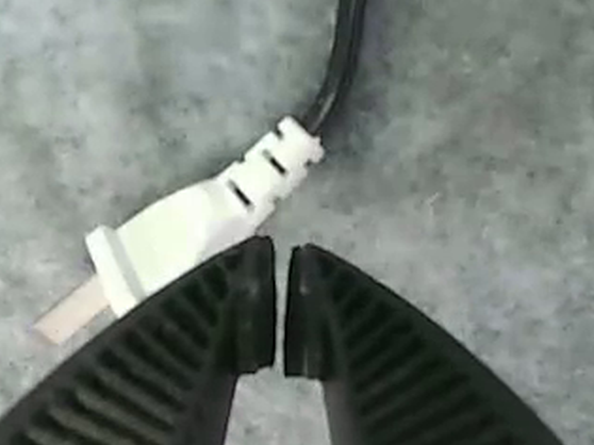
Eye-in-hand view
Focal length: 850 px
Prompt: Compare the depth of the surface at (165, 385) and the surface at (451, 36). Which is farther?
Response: surface at (451, 36)

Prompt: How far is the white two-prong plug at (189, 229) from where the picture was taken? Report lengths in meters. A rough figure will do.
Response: 0.14

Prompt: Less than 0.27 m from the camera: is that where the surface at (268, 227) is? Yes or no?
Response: Yes.

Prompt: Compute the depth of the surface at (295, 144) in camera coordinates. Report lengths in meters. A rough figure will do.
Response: 0.14

